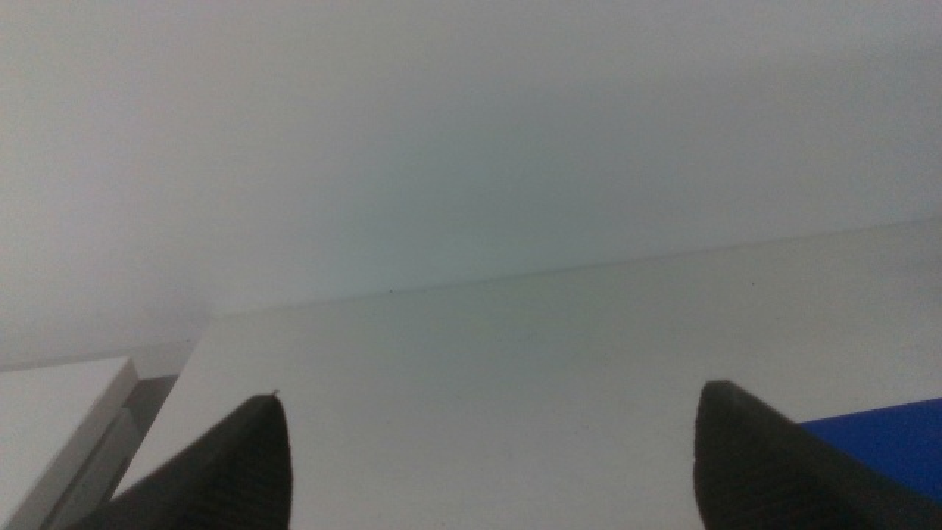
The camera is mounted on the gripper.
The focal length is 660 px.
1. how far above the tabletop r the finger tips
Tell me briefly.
The fingertips are 20.3 cm off the tabletop.
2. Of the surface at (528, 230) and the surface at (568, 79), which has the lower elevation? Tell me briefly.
The one that's lower is the surface at (528, 230).
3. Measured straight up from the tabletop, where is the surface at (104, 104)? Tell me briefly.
Relative to the tabletop, the height of the surface at (104, 104) is 21.1 cm.
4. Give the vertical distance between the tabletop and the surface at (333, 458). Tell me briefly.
The surface at (333, 458) is 0.0 cm above the tabletop.
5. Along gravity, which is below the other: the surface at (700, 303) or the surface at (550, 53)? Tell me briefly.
The one that's lower is the surface at (700, 303).
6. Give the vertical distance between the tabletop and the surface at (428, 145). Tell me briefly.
Measured up from the tabletop, the surface at (428, 145) is at 14.2 cm.
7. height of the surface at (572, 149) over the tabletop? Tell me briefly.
The surface at (572, 149) is 12.1 cm above the tabletop.
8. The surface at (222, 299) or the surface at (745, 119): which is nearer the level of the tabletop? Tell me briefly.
Of the surface at (222, 299) and the surface at (745, 119), the surface at (222, 299) is lower.
